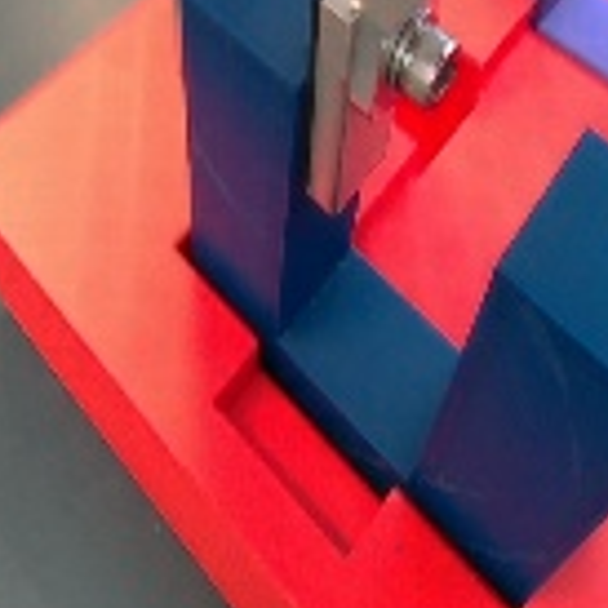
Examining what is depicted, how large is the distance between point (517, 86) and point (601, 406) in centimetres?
13.8

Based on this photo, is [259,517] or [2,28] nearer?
[259,517]

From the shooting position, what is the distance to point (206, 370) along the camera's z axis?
6.57 inches

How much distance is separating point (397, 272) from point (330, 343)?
2.6 centimetres

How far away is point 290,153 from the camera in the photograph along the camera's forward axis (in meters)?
0.135

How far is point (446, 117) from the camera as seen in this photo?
23.7 centimetres

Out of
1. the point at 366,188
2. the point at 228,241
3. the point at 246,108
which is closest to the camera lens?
the point at 246,108

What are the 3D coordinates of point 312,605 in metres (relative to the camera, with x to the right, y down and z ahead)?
(0.002, 0.047, 0.146)

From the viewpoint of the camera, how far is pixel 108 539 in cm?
20.2

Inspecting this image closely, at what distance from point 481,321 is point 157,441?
0.080 meters

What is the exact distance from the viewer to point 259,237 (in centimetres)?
16.0

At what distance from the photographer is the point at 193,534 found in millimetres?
186

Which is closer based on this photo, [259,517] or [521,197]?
[259,517]

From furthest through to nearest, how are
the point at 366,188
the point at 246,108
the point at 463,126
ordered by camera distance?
the point at 463,126
the point at 366,188
the point at 246,108

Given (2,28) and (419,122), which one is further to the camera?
(2,28)

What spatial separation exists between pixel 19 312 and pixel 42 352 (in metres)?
0.013

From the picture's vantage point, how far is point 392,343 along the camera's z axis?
0.184 metres

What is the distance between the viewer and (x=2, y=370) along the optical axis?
221 millimetres

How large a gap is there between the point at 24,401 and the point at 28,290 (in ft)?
0.135

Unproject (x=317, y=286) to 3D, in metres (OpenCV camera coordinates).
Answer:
(0.003, -0.004, 0.186)

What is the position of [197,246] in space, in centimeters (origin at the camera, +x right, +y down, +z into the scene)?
(-2.8, -1.1, 17.8)

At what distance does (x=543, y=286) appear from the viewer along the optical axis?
110 mm

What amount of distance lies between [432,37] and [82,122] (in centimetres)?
12.0
